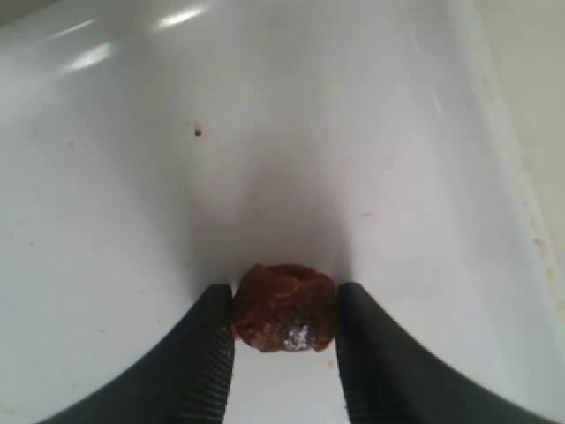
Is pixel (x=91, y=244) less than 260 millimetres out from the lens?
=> Yes.
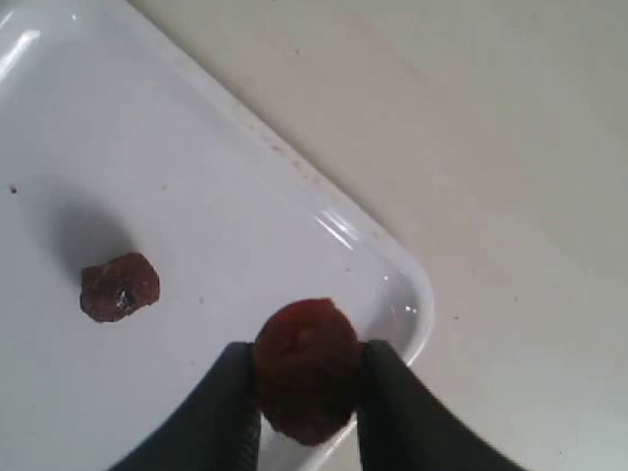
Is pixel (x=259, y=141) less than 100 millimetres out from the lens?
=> No.
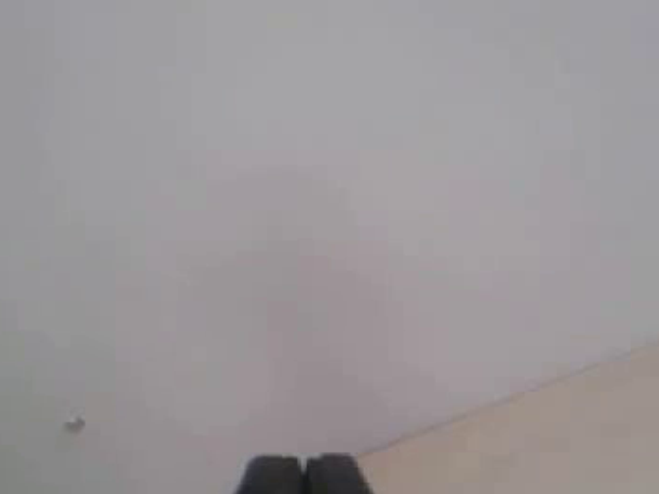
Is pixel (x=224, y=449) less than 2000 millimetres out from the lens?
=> Yes.
